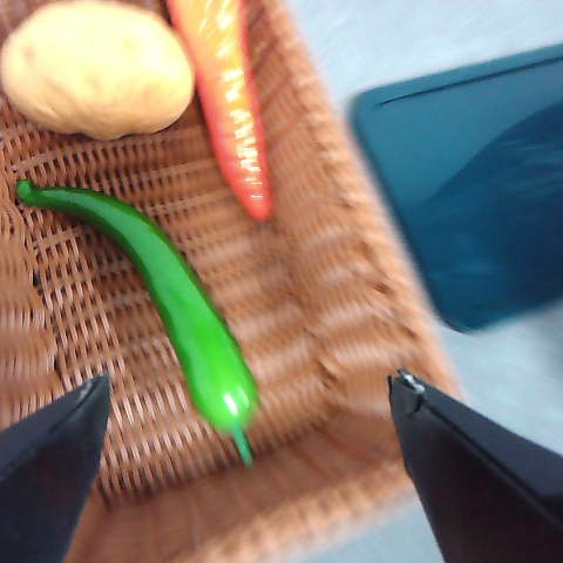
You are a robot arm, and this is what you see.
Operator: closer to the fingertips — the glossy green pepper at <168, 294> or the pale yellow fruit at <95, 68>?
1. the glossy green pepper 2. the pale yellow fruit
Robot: 1
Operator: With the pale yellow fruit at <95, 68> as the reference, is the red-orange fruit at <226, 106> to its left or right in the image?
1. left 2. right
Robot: 2
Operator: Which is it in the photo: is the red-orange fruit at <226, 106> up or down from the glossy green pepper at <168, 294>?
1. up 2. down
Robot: 1
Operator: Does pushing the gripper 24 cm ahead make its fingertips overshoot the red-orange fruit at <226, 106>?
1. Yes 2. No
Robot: 1
